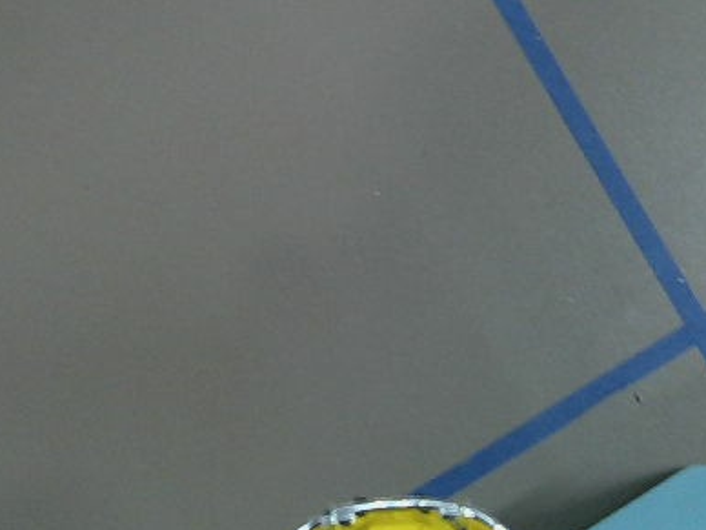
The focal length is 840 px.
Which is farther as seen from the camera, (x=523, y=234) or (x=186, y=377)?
(x=523, y=234)

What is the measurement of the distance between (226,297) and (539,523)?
5.95 inches

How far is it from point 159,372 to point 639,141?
214 mm

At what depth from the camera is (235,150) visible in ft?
1.079

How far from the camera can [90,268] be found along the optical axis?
1.042 feet

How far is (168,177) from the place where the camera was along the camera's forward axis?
1.065ft

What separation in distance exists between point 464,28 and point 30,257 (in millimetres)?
193

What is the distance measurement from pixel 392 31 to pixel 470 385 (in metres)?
0.144

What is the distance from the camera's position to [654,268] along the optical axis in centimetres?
34.3

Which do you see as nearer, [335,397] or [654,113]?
[335,397]

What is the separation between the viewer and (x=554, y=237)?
0.339m

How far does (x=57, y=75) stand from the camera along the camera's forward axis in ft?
1.063

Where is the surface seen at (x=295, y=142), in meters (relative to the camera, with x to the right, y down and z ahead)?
(-0.022, -0.048, 0.332)

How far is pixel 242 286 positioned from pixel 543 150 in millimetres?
132

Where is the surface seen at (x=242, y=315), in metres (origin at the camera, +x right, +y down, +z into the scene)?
(-0.042, 0.020, 0.322)

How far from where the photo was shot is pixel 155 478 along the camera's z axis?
1.023ft

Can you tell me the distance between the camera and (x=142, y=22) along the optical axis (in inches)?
12.99

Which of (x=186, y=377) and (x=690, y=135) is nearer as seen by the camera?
(x=186, y=377)

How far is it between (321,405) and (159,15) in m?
0.164

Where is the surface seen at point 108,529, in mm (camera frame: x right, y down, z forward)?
(-92, 99, 308)

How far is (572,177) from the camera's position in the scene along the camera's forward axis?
1.125 feet
